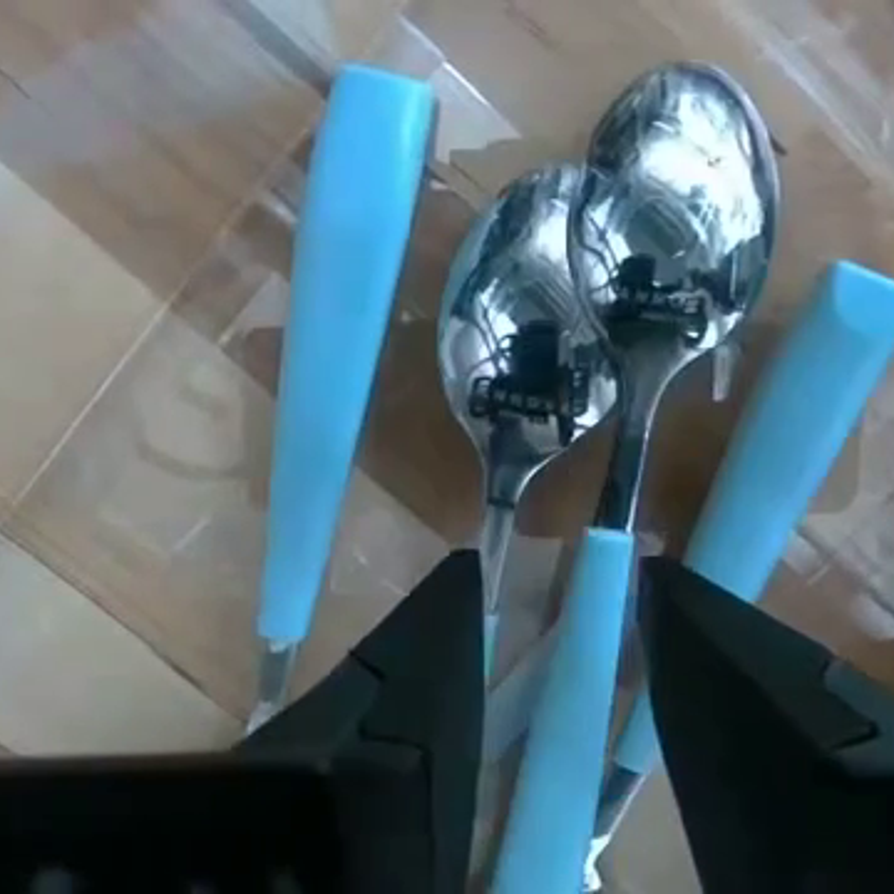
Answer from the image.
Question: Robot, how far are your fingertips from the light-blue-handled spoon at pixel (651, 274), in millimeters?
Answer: I'd put it at 44 mm.

